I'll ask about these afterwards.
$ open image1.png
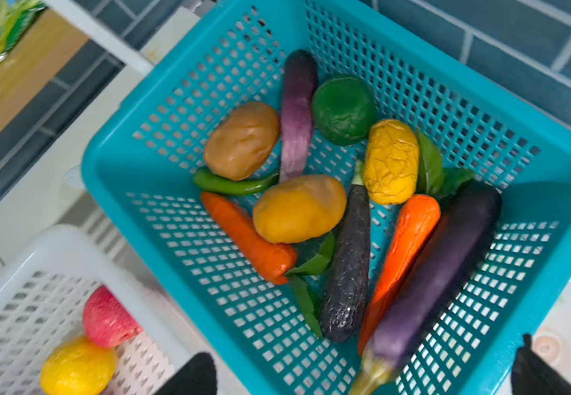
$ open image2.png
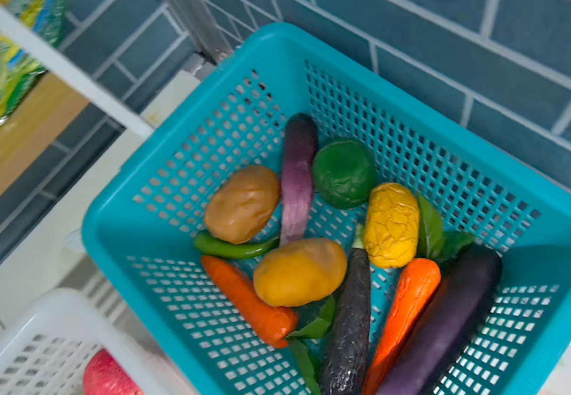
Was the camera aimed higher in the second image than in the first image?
Yes
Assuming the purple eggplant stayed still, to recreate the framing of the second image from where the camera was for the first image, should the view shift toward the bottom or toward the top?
Toward the top
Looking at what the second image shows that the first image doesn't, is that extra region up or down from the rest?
Up
